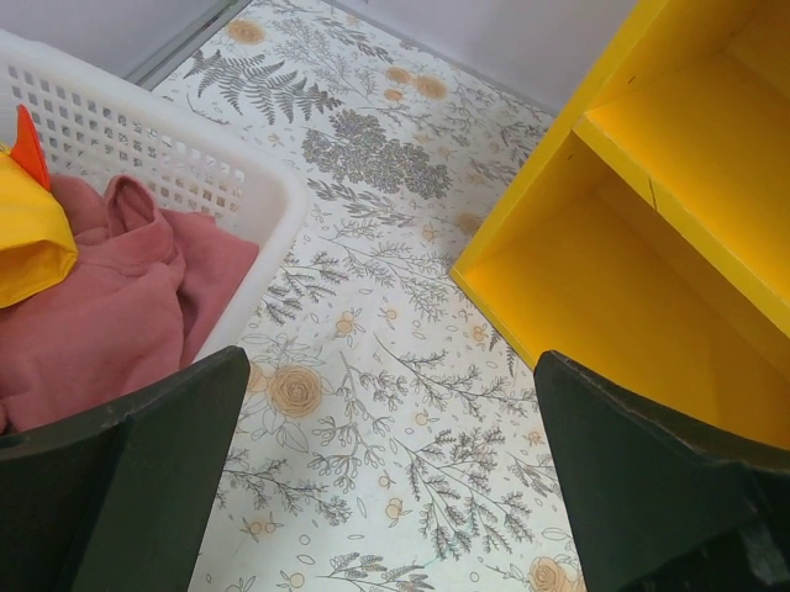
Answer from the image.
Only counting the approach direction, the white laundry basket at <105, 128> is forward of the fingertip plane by 20.7 cm.
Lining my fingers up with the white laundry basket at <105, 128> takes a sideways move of 18.8 cm left.
